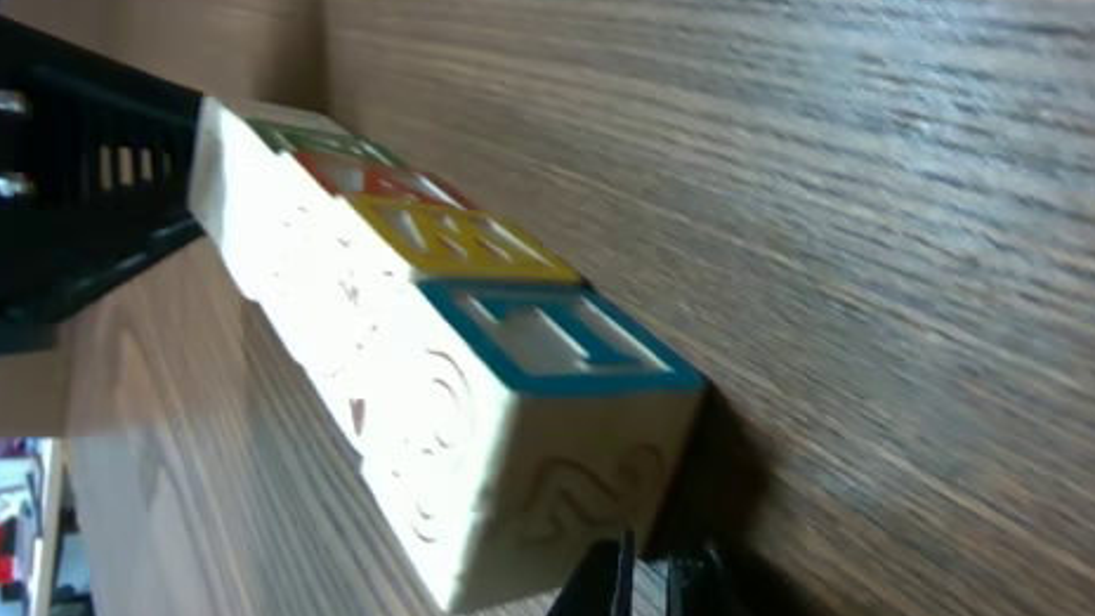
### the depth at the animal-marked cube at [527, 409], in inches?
~3.2 inches

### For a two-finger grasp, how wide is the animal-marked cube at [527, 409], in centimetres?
~4.4 centimetres

